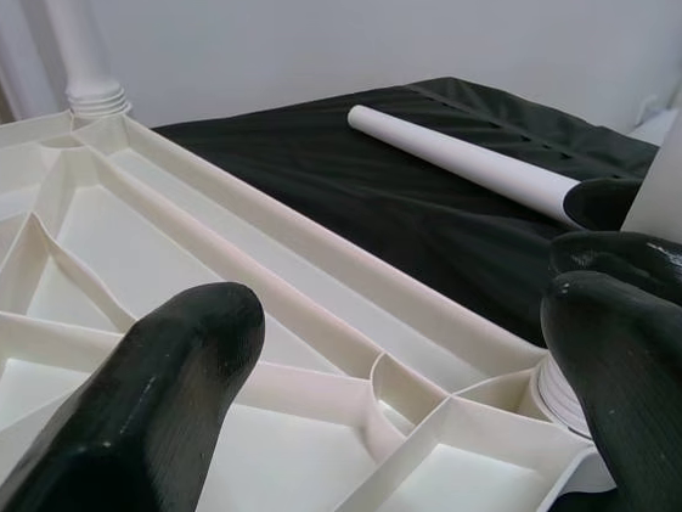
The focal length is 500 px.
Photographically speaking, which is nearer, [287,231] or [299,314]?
[299,314]

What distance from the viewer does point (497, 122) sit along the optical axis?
1.732ft

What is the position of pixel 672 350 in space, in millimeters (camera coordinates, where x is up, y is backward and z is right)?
(-13, -64, 45)

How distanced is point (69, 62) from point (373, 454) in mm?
403

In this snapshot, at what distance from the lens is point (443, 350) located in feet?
0.775

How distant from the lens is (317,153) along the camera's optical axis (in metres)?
0.450

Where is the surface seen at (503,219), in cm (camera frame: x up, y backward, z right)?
(2.6, -35.1, 11.7)

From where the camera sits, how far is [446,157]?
417mm

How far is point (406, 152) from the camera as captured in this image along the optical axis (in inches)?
18.12

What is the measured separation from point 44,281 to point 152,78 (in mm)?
333

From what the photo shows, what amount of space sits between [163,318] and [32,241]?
0.246 m

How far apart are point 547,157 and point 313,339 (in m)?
0.325

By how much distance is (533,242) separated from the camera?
0.317 meters

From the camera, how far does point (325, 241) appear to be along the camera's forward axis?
0.289 m

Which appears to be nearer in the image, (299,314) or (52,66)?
(299,314)

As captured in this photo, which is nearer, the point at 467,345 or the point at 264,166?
the point at 467,345

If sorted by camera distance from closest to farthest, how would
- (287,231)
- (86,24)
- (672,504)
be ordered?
1. (672,504)
2. (287,231)
3. (86,24)

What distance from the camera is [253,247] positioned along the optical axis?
312 millimetres

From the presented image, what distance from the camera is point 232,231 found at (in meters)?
0.327

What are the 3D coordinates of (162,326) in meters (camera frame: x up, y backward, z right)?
(-0.010, -0.072, -0.026)

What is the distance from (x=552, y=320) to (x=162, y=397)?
7.2 centimetres

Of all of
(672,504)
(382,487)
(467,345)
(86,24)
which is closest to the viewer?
(672,504)

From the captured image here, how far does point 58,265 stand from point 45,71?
0.267m
